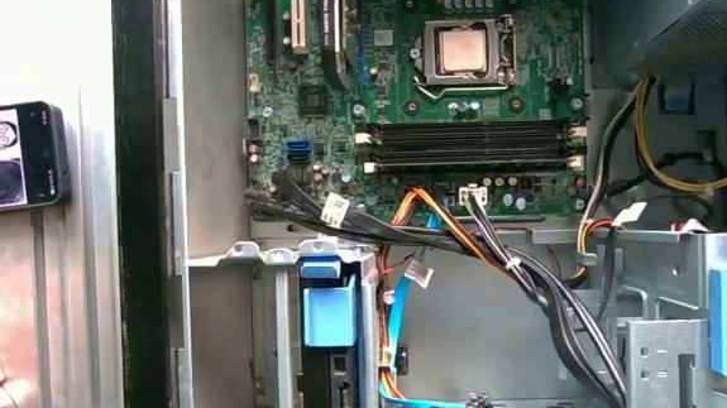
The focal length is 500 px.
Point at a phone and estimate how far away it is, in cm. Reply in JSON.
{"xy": [28, 158], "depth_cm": 37.1}
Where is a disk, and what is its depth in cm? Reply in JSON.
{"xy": [331, 360], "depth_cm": 22.8}
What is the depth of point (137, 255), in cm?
20.7
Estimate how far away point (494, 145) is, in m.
0.35
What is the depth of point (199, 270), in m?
0.28
